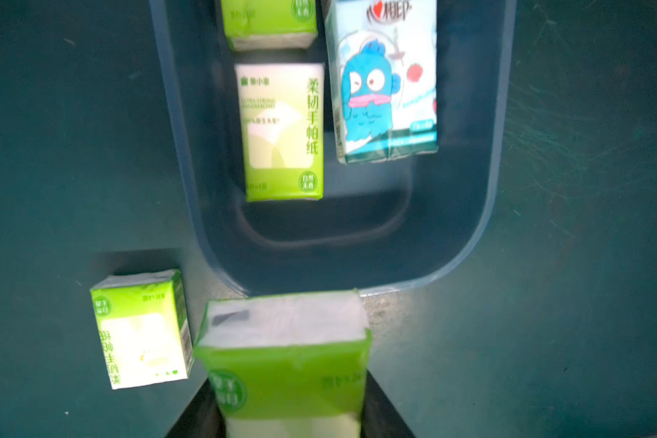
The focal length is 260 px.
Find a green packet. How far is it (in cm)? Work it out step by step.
Location: (282, 348)
Edges: (204, 364), (367, 364)
Size in pixels = 367 - 204 = 163 px
Actual size ≈ 4.0 cm
Depth = focal length · actual size / size in pixels = 260 · 4.0 / 163 = 6.4 cm
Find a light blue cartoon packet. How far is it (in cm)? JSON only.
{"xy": [382, 31], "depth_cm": 13.1}
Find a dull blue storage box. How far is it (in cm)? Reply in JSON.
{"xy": [397, 220], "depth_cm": 20.0}
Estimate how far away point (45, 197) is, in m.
0.174
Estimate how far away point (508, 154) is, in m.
0.208
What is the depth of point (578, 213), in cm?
22.8
